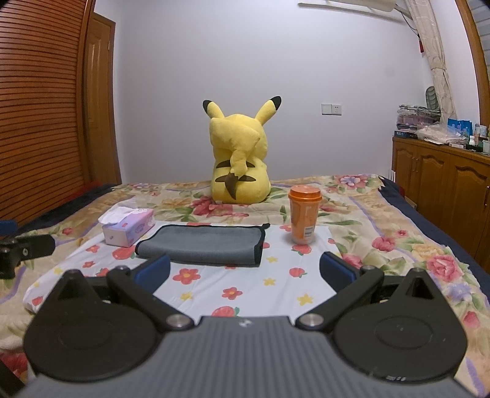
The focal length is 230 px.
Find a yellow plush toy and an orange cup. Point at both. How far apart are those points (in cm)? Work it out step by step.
Yellow plush toy: pixel (239, 141), depth ≈ 79.4 cm
Orange cup: pixel (305, 198), depth ≈ 50.0 cm
Difference across the image ≈ 26.1 cm
Depth difference = 79.4 - 50.0 = 29.4 cm
Straight-line distance = √(difference across the image² + depth difference²) = √(26.1² + 29.4²) = 39.3 cm
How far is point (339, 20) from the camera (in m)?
1.36
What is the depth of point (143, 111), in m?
1.80
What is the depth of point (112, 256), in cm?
49.2
